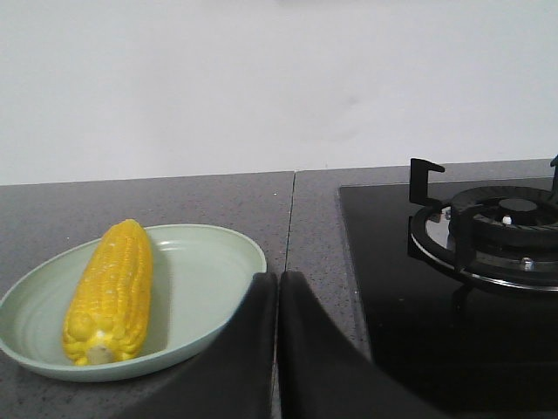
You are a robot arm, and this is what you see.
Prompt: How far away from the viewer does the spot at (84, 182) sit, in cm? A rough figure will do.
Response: 66 centimeters from the camera.

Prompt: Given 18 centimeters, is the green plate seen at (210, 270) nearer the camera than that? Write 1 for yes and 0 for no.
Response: 0

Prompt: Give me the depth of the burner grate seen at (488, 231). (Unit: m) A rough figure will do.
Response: The depth is 0.35 meters.

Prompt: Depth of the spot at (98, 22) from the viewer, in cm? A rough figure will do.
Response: About 61 centimeters from the camera.

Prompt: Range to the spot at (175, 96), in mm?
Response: Roughly 638 millimeters.

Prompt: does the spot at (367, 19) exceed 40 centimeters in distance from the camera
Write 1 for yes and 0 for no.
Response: 1

